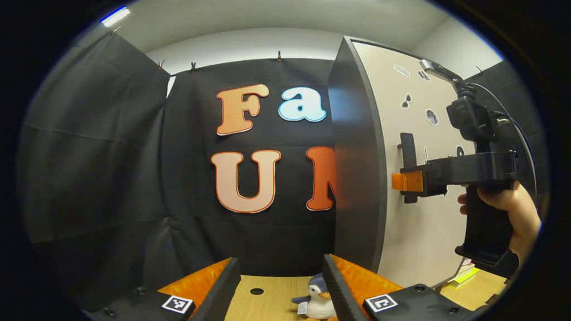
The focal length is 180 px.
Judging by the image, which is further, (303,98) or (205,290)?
(303,98)

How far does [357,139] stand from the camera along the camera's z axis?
0.431 metres

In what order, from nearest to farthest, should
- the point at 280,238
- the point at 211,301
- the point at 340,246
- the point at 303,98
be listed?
the point at 211,301
the point at 340,246
the point at 280,238
the point at 303,98

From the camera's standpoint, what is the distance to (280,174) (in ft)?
2.566

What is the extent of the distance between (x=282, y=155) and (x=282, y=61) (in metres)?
0.698

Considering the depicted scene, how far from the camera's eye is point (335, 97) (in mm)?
608

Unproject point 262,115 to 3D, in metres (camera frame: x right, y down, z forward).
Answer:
(-0.113, -0.259, 0.850)

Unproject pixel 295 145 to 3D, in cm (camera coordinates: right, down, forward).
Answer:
(4.7, -7.7, 80.6)

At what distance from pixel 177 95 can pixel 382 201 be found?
111.9 centimetres

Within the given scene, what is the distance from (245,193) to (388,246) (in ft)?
2.102

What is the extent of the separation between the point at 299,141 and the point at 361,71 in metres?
0.496

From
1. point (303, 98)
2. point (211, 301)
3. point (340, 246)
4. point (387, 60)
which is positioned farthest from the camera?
point (303, 98)

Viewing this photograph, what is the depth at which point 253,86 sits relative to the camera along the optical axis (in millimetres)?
893

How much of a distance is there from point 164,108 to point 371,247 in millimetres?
1141

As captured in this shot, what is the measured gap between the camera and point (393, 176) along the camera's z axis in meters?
0.290

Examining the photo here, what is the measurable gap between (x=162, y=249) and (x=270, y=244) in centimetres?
53.1

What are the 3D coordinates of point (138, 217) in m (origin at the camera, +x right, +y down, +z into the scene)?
(-0.632, 0.254, 0.521)

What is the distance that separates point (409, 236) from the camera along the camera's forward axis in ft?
0.908

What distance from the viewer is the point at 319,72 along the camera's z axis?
0.928 meters

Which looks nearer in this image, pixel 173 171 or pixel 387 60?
pixel 387 60

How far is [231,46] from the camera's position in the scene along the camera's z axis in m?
0.966

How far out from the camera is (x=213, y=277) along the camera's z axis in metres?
0.093

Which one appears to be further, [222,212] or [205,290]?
[222,212]
